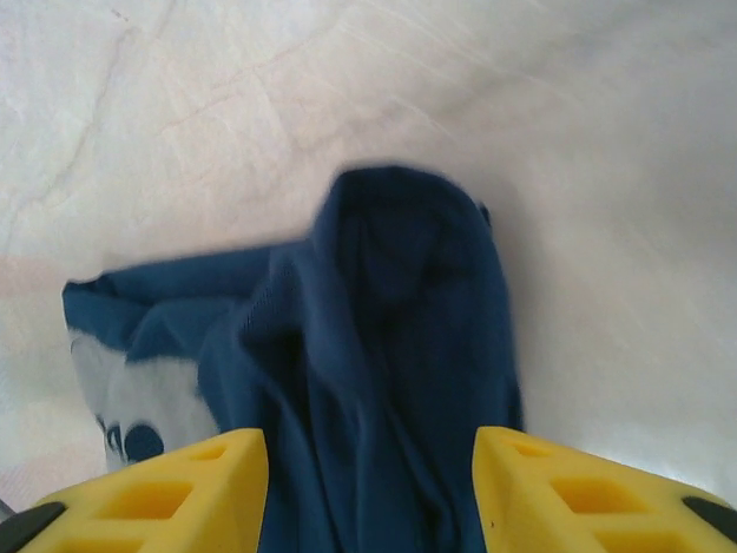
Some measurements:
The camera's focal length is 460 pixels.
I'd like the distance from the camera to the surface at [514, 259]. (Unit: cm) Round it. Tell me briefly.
Close to 15 centimetres.
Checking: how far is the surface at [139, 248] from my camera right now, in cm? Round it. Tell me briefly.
That's 28 centimetres.
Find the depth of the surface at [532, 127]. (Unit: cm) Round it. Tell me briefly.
It's 14 centimetres away.
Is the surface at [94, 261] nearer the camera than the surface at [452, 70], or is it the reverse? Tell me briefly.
The surface at [452, 70] is closest.
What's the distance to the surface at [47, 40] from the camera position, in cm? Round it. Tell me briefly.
30 centimetres or so.
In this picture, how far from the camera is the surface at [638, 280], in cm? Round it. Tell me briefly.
Somewhere near 13 centimetres.
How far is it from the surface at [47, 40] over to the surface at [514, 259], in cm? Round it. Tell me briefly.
Estimated: 33 centimetres.
